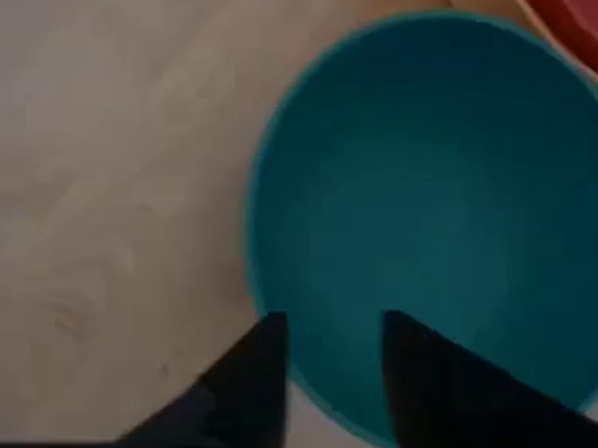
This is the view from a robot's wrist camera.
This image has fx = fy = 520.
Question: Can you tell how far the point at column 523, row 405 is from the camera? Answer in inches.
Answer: It's roughly 2.6 in from the lens.

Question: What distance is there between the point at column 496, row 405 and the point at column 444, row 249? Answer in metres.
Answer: Somewhere around 0.158 m.

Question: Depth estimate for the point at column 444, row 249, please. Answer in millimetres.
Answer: Maybe 219 mm.

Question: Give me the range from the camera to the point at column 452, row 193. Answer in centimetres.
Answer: About 21.9 cm.

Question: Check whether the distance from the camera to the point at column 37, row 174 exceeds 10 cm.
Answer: yes

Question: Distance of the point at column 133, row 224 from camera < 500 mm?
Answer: yes

